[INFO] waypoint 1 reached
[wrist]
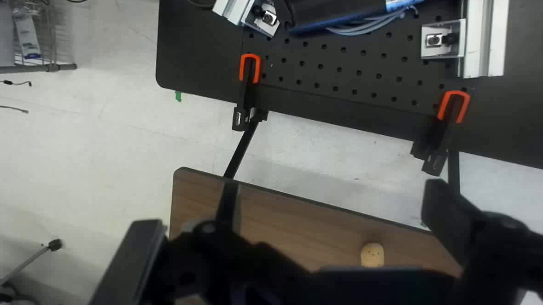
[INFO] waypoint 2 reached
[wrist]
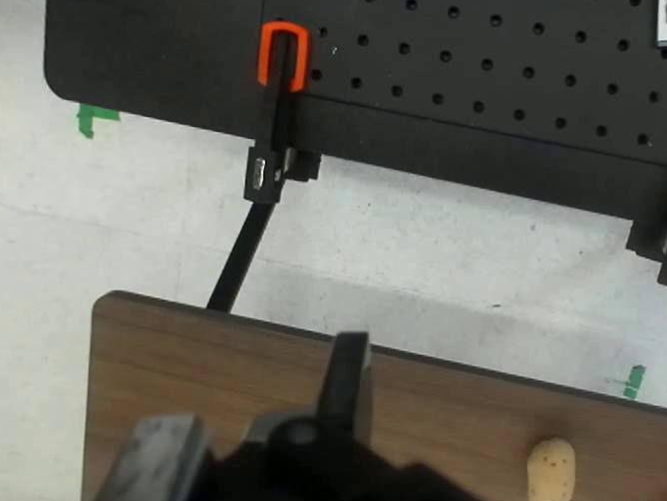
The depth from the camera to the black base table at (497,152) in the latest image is 47cm.
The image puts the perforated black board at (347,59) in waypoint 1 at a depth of 46cm.
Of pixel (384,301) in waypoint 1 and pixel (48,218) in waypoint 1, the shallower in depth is pixel (384,301) in waypoint 1.
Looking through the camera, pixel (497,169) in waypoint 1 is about 113cm away.
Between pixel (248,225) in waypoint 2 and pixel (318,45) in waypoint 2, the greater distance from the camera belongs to pixel (248,225) in waypoint 2.
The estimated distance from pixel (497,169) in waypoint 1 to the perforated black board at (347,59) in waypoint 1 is 95cm.
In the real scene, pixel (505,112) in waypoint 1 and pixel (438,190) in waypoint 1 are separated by 38cm, point to point.
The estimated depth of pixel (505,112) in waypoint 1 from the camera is 44cm.
